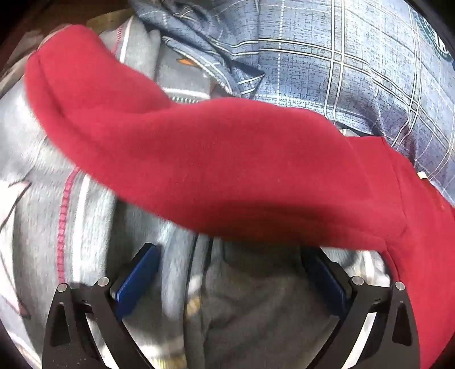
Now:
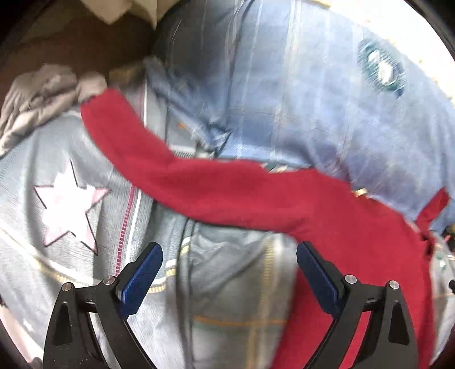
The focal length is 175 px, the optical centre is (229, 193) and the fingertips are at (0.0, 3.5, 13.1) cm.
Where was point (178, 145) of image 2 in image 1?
[178, 88]
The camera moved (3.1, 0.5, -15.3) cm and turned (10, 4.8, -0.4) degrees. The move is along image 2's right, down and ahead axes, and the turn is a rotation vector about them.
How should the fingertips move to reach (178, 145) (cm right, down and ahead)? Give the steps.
Same point in image 1: (178, 88)
Lens distortion: too large to triangulate
Depth by eye ≈ 32.8 cm
Right of the camera ≈ -10.1 cm
Down from the camera ≈ -9.6 cm
From the fingertips = (right, down, depth) − fingertips = (-10.1, -9.6, 32.8) − (0.0, 3.5, 13.1) = (-10.1, -13.1, 19.7) cm
If I closed now, would that point be between the fingertips? no
